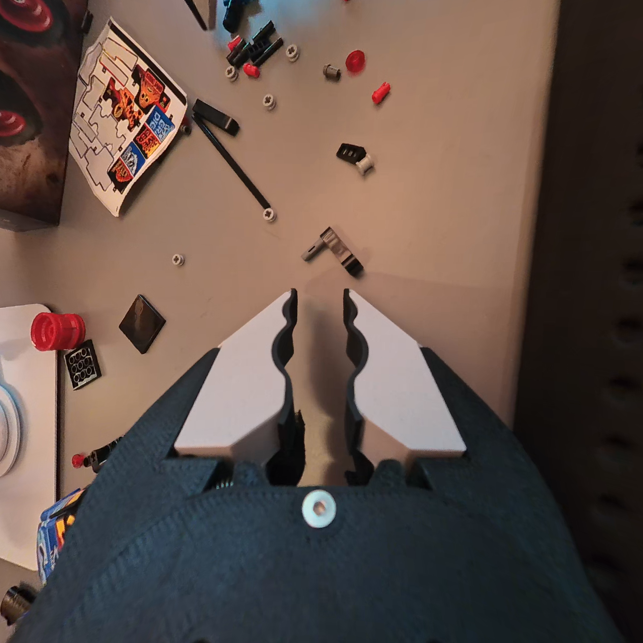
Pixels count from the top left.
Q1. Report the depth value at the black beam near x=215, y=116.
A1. about 0.179 m

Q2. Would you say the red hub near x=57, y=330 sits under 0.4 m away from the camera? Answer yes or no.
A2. yes

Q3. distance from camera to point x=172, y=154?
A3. about 0.200 m

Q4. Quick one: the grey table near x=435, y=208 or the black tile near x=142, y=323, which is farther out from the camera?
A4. the black tile

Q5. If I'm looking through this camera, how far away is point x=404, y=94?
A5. about 0.148 m

